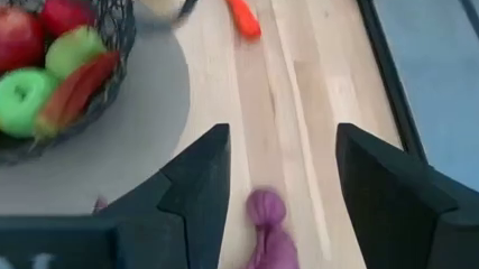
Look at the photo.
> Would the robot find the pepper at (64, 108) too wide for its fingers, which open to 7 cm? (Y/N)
N.
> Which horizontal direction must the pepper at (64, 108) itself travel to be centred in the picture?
right
